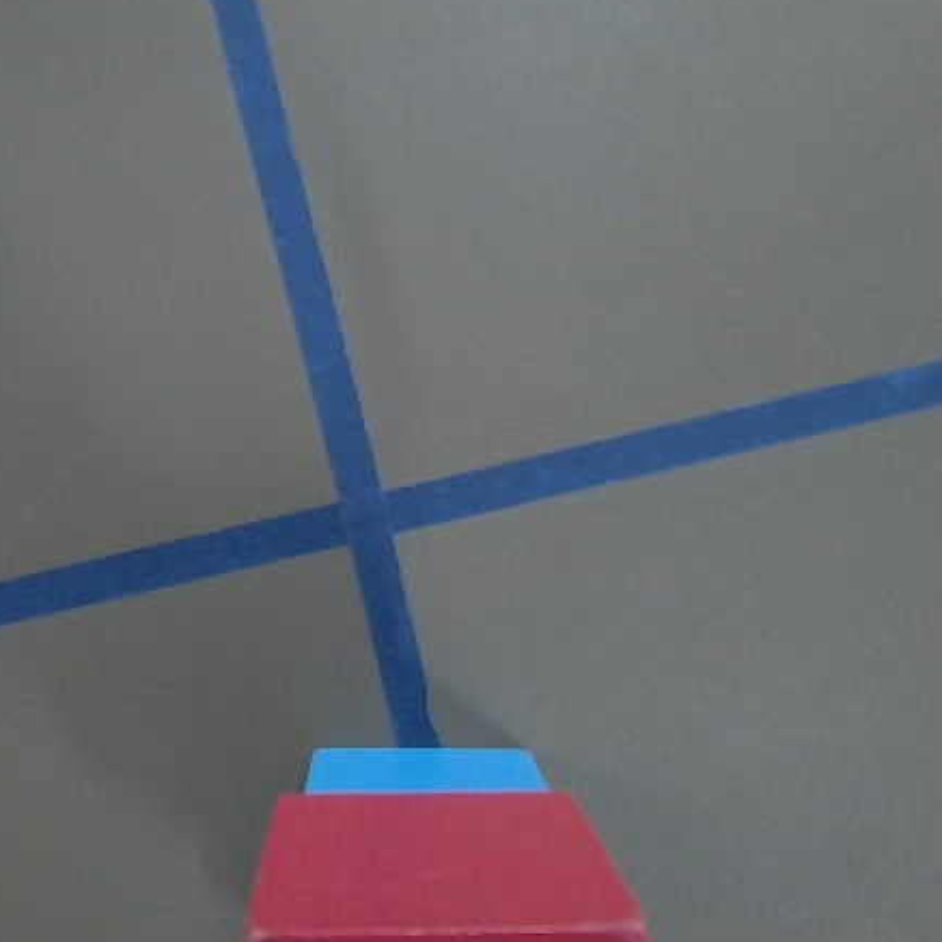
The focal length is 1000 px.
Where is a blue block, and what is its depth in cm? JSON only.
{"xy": [423, 770], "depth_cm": 21.1}
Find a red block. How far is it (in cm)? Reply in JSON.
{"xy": [440, 884], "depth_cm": 14.3}
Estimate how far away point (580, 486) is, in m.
0.23
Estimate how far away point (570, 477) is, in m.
0.23
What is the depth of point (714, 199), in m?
0.23
